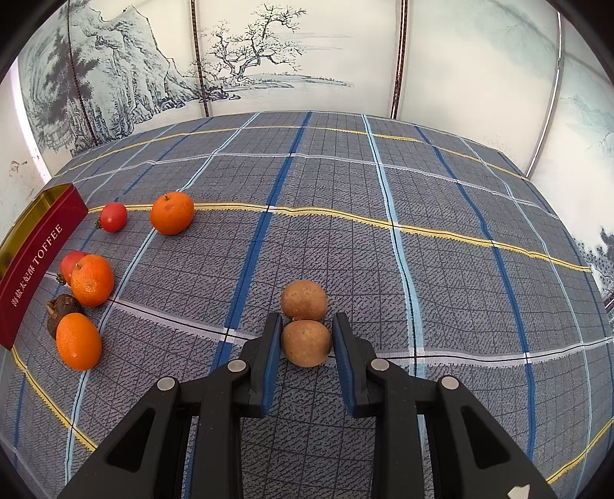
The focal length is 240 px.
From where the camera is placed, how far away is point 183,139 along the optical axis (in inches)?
13.03

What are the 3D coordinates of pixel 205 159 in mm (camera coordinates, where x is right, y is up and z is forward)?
(-129, 130, 266)

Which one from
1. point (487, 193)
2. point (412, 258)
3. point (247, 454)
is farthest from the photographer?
point (487, 193)

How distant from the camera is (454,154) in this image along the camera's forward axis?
0.966ft

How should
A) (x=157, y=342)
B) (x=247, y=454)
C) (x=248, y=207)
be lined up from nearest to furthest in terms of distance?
1. (x=247, y=454)
2. (x=157, y=342)
3. (x=248, y=207)

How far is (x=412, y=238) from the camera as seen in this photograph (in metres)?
0.172

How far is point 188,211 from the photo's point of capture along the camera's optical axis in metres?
0.172

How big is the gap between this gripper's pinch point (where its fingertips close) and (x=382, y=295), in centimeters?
4.9

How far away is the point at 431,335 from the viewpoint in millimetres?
121

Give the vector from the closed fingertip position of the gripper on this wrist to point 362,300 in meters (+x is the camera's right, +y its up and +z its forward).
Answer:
(0.033, 0.012, 0.008)

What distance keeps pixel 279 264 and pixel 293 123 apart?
0.295m

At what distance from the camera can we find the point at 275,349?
9.4 centimetres

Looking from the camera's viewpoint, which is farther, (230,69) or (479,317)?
(230,69)

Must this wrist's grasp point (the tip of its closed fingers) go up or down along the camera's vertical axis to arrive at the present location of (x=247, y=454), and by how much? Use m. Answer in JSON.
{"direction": "down", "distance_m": 0.057}

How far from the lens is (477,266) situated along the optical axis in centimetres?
15.3

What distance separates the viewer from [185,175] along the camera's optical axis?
243mm

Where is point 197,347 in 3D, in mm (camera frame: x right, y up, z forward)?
(-61, -50, 118)

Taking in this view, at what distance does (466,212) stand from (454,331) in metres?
0.139

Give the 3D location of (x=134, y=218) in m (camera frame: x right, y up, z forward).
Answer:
(-0.179, 0.044, 0.197)

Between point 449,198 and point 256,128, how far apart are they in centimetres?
30.2

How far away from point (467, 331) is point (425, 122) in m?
0.539

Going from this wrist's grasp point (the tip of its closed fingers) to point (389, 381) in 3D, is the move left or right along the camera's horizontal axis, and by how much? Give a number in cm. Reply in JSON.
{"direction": "right", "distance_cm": 2.7}

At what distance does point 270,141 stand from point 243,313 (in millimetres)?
250

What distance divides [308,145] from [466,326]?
267mm

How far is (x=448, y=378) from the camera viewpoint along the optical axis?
66 mm

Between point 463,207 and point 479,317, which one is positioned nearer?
point 479,317

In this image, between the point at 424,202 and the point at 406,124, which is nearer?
the point at 424,202
